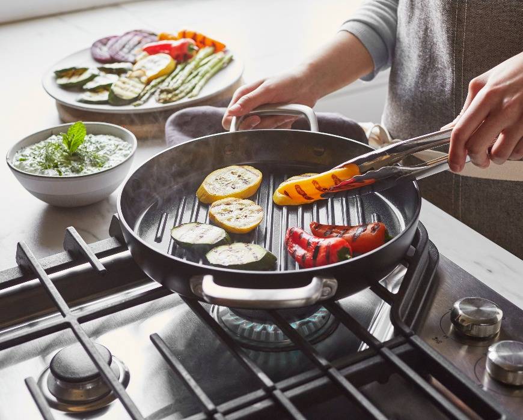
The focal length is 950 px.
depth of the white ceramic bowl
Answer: 1021 millimetres
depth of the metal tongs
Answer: 864 millimetres
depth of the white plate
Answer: 1246 millimetres
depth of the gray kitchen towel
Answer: 1155 millimetres
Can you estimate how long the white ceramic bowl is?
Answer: 127 millimetres
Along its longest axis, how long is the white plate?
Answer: 273 millimetres
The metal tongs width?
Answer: 34 millimetres
